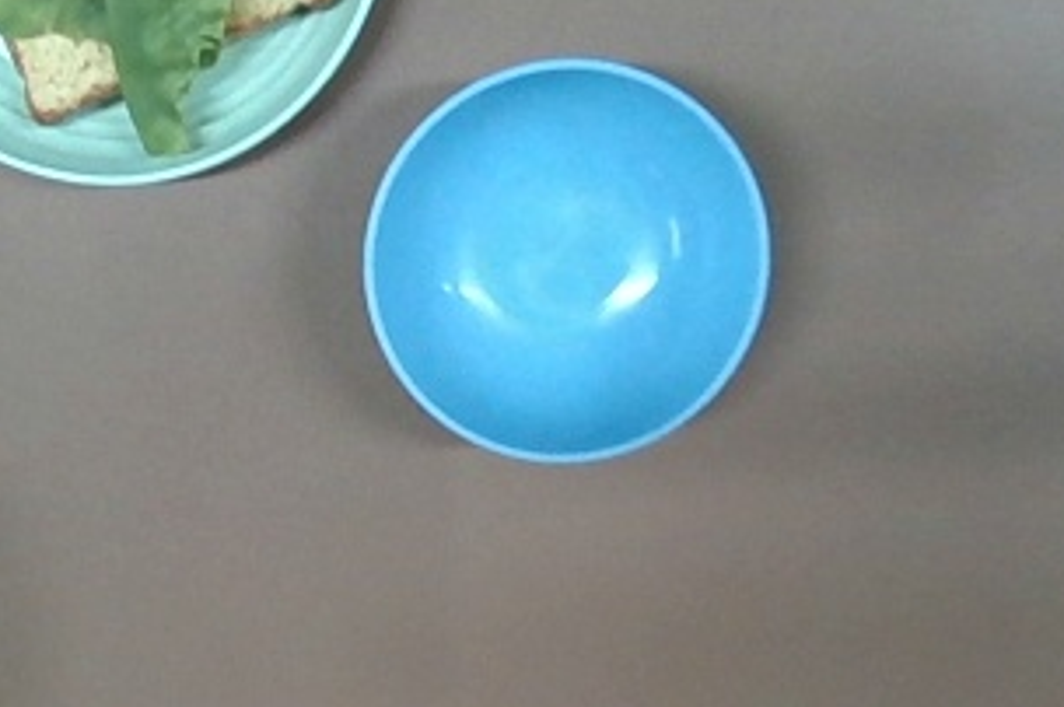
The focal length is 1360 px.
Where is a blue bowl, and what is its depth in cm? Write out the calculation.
Position in the image: (565, 232)
Opposite edges: (365, 260), (768, 260)
Size in pixels = 768 - 365 = 403 px
Physical size ≈ 13.4 cm
Distance = focal length · physical size / size in pixels = 1360 · 13.4 / 403 = 45.2 cm
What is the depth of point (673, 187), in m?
0.470
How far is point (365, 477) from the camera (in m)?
0.537
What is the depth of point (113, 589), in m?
0.554
